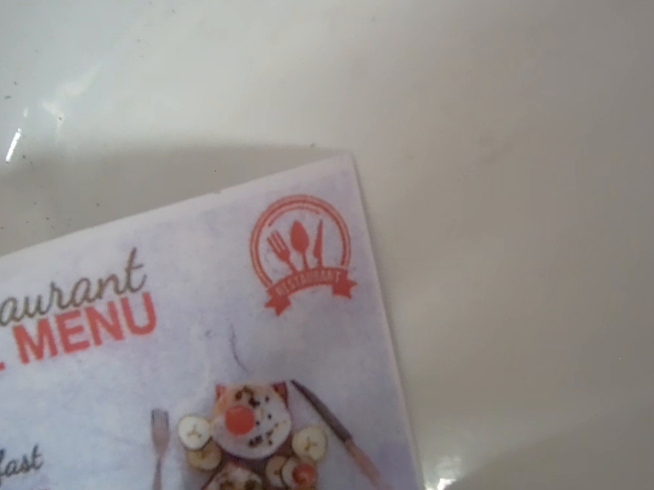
<question>What's the distance to the surface at (545, 147) from the camera position?</question>
<answer>7.6 cm</answer>
<question>How far does the camera sit from the surface at (325, 274)?</question>
<answer>9.0 cm</answer>
<question>Is the surface at (136, 132) in excess of 30 cm from the lens?</question>
<answer>No</answer>
<question>Distance of the surface at (484, 151) from the lens?</question>
<answer>8.0 cm</answer>
<question>I want to know how far the surface at (192, 408) is from the camera.</question>
<answer>8.9 cm</answer>
<question>Say the depth of the surface at (134, 1).</question>
<answer>10.7 cm</answer>
<question>I need to know if the surface at (337, 285) is closer than 5.4 cm to the camera.</question>
<answer>No</answer>
